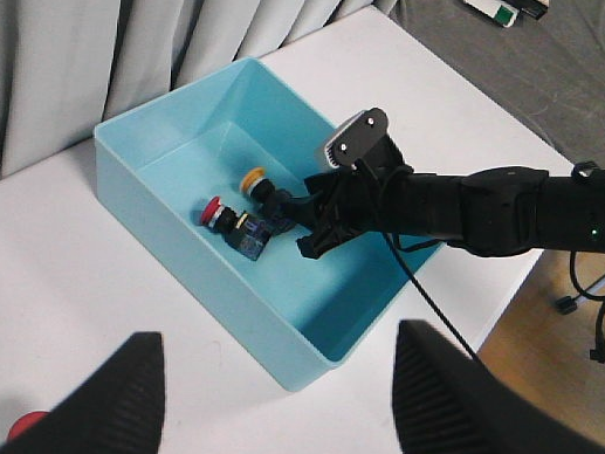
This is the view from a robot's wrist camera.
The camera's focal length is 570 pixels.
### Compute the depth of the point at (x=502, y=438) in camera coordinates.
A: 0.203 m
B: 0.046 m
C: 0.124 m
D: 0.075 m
D

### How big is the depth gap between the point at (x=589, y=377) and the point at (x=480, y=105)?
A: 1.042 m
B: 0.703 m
B

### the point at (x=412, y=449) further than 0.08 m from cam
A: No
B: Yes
B

